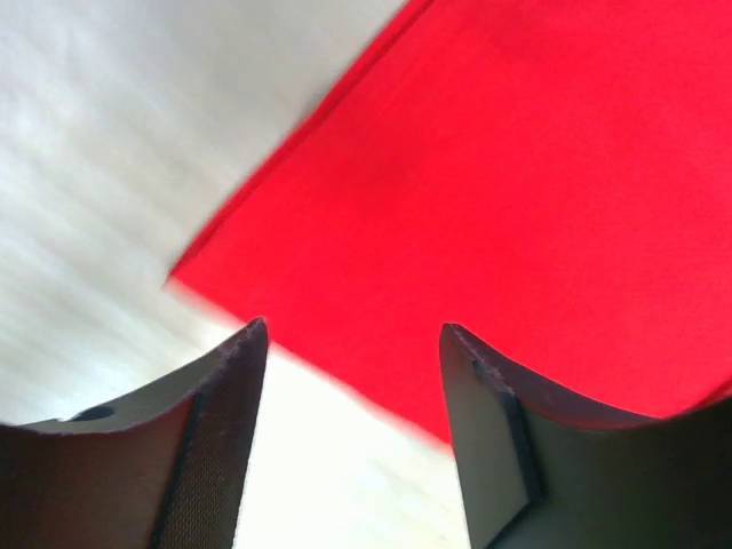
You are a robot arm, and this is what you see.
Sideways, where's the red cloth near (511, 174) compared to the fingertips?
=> Right by 0.080 meters.
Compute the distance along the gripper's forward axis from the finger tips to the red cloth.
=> ~0.110 meters.
